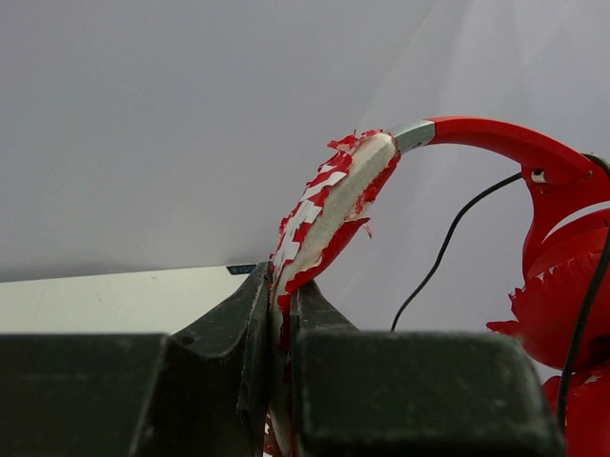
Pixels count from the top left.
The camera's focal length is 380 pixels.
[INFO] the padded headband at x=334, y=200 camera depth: 11 cm
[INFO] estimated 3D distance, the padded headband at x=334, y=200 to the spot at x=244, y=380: 6 cm
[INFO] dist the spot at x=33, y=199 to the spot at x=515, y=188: 84 cm
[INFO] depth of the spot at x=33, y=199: 58 cm
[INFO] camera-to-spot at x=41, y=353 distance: 3 cm
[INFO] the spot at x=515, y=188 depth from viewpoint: 71 cm
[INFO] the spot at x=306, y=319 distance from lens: 9 cm
